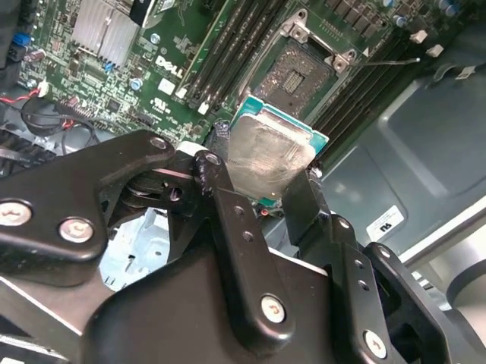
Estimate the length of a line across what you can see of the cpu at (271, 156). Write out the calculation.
True size ≈ 4.0 cm
Edges: (228, 133), (298, 171)
Size in the image = √((298 − 228)² + (171 − 133)²) = 80 px
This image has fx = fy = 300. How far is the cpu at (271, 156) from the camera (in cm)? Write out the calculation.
Distance from the camera = focal length × true size ÷ size in the image = 300 × 4.0 ÷ 80 = 15.0 cm
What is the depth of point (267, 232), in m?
0.38
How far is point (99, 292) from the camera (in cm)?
6.1
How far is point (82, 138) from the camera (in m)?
0.32
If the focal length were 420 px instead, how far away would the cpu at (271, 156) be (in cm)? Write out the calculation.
Distance from the camera = focal length × true size ÷ size in the image = 420 × 4.0 ÷ 80 = 21.0 cm
